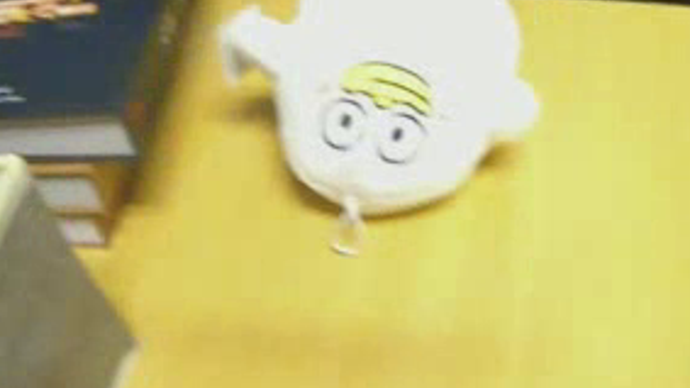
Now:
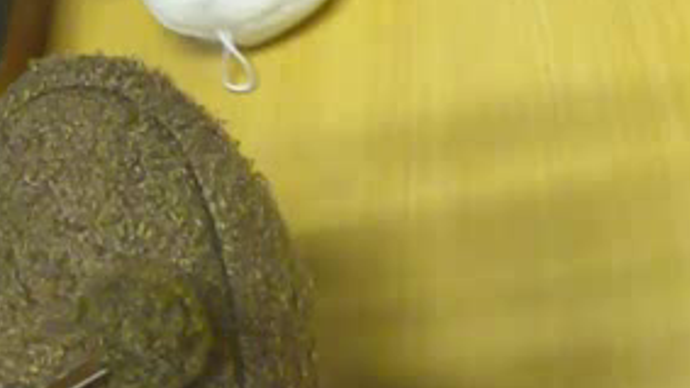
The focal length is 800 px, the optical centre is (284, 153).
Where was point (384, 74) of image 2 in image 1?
[472, 268]
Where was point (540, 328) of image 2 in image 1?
out of view
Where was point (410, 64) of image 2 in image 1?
[498, 265]
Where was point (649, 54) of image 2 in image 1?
out of view
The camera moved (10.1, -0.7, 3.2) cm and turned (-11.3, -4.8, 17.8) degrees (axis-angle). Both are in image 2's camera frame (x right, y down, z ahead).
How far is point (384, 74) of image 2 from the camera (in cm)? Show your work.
Match in image 1: (472, 268)
Lens distortion: too large to triangulate
Estimated depth ≈ 41.9 cm
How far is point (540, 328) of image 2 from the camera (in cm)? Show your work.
Match in image 1: out of view, so can't triangulate
Estimated depth ≈ 31.1 cm
